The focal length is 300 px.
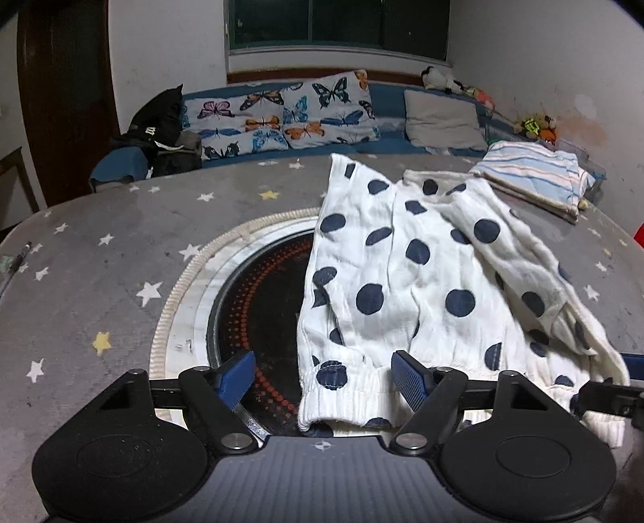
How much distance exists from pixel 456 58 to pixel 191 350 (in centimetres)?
325.6

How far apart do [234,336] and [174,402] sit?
4.47 inches

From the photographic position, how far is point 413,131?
1746mm

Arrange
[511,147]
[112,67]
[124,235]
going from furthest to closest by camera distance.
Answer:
[112,67], [511,147], [124,235]

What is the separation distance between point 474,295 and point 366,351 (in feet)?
0.27

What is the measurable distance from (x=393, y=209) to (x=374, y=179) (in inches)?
1.87

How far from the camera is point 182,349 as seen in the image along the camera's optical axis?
7.48 inches

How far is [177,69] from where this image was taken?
4.554 feet

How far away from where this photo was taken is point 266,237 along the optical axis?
0.29m

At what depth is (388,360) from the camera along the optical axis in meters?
0.17

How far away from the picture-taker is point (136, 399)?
2.80 inches

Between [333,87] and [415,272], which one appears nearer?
[415,272]

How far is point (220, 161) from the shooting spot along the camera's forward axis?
1.39 m

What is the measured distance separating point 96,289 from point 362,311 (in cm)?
25.3

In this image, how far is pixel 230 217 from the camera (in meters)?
0.33

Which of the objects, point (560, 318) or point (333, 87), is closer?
point (560, 318)

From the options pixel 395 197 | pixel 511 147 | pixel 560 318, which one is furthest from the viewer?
pixel 511 147

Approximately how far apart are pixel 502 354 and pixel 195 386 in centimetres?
17.5

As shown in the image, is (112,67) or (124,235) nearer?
(124,235)

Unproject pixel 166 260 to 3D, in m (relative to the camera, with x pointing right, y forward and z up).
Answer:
(-0.157, 0.265, 0.021)

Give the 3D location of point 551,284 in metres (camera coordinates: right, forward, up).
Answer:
(0.147, 0.153, -0.002)

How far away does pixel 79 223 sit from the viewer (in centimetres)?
33.0

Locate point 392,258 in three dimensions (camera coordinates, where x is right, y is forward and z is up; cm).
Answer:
(4.6, 20.2, 1.6)
